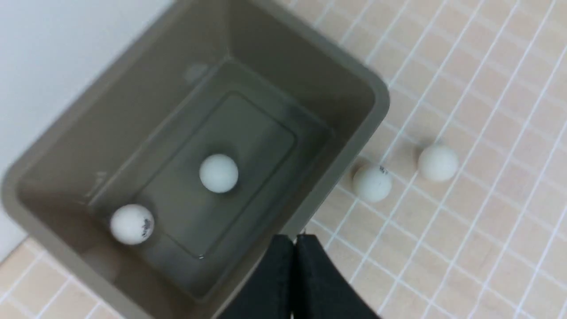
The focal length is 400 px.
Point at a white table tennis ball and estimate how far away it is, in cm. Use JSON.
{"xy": [219, 169], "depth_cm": 39.8}
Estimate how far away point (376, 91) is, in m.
0.371
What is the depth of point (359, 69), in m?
0.373
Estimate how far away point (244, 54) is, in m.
0.450
